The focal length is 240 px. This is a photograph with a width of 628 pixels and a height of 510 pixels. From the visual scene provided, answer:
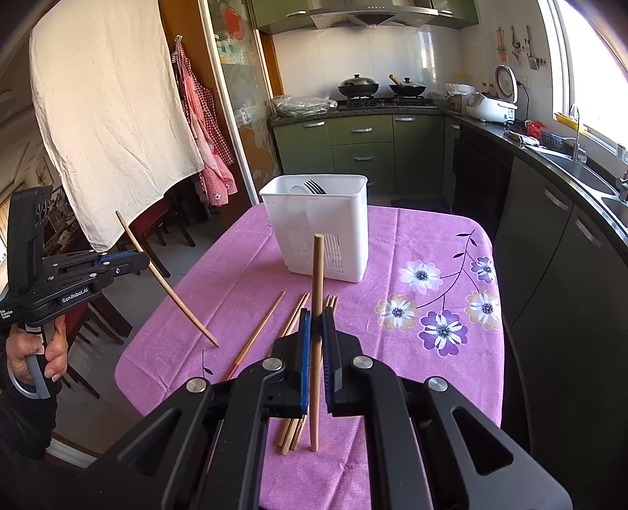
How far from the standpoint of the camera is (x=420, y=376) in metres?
0.248

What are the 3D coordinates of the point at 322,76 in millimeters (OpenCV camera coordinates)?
(92, -1616, 1695)

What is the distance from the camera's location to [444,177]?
5.354ft

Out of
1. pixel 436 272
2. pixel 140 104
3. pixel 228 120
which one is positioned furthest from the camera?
pixel 228 120

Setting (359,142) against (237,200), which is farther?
(359,142)

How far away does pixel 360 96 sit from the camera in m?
1.561

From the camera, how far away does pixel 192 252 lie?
74.09 inches

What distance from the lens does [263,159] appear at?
1.535m

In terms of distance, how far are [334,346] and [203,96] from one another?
1.428m

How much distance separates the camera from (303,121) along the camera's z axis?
1.561 m

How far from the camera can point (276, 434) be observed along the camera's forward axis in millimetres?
224

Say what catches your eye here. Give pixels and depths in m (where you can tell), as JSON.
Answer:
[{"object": "loose chopsticks", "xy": [293, 314]}, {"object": "table", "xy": [412, 235], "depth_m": 0.445}]

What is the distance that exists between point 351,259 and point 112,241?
0.960 m

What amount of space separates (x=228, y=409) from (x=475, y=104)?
1.657 metres

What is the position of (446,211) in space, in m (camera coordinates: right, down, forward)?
(1.038, -0.365, 1.646)

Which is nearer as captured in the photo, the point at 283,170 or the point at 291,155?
the point at 291,155

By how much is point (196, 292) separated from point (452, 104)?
6.101ft

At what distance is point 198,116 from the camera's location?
3.354 feet
